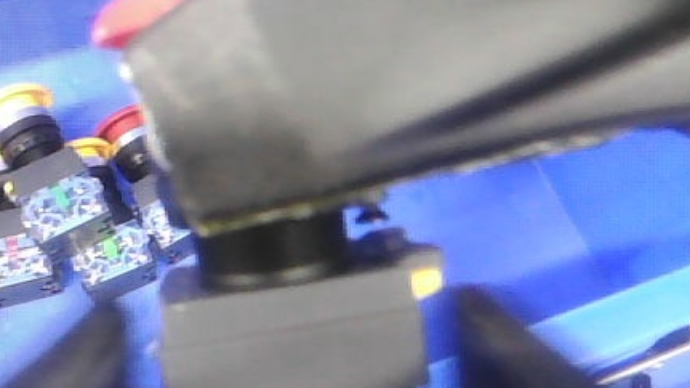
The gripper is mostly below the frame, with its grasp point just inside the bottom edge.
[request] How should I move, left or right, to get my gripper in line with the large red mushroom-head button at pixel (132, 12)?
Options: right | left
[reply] left
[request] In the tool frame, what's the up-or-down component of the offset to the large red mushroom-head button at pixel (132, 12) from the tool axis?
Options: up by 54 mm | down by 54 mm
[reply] up by 54 mm
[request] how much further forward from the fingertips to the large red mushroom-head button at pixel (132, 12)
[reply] 6 mm
